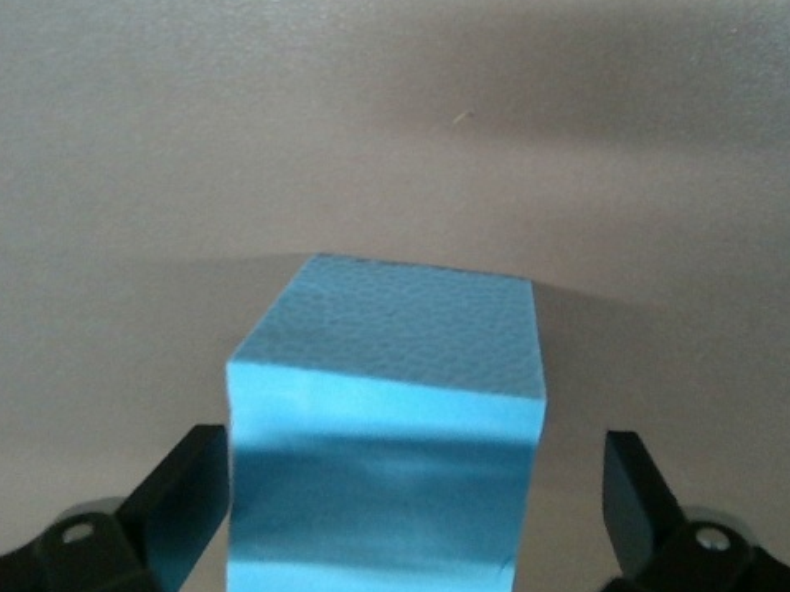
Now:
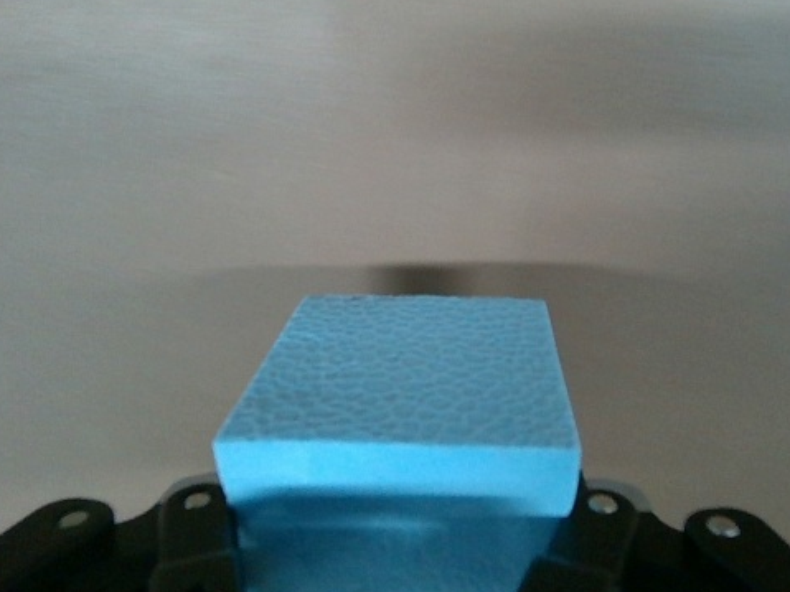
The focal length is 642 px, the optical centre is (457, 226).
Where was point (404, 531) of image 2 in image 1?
moved
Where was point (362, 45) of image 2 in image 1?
out of view
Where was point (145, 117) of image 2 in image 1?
[399, 54]
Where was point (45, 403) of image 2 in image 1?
[216, 382]
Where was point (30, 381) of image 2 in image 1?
[202, 356]
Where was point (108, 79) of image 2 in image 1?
[359, 2]
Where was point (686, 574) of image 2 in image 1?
on the gripper
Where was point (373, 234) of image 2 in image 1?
[653, 223]
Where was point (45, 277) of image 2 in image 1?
[240, 237]
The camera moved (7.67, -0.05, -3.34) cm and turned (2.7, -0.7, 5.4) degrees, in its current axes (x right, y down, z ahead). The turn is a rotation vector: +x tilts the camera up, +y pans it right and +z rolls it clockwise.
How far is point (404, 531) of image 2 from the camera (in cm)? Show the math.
Match in image 1: it moved, so can't triangulate
Depth ≈ 11.4 cm
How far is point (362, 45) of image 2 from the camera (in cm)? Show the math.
Match in image 1: out of view, so can't triangulate
Depth ≈ 18.1 cm
